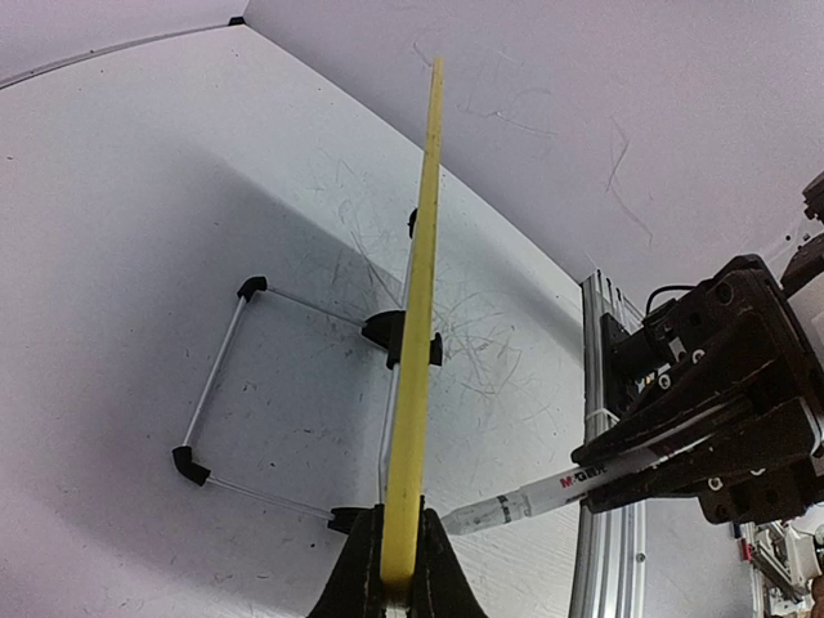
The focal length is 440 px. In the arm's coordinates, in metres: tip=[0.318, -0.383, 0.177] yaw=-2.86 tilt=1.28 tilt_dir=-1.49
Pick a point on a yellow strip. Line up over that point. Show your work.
Yellow strip: pixel (404, 486)
Going straight down, the gripper lands at: (236, 578)
Gap right in the image ≈ -0.017 m (as if seen from straight overhead; perspective puts the point's pixel right of the landing spot)
Gap up in the image ≈ -0.002 m
Image right, in the arm's axes = (cos(yaw), sin(yaw)) = (cos(-2.86), sin(-2.86)) = (-0.961, -0.278)
Image up, in the arm's axes = (-sin(yaw), cos(yaw)) = (0.278, -0.961)
Move = gap right × image right + gap up × image up = -0.017 × (-0.961, -0.278) + (-0.002) × (0.278, -0.961) = (0.016, 0.007) m
New position = tip + move = (0.318, -0.383) + (0.016, 0.007) = (0.334, -0.376) m
Length of the move = √(0.016² + 0.007²) = 0.017 m
Lined up to begin with (within 0.02 m)? 0.017 < 0.02, so yes
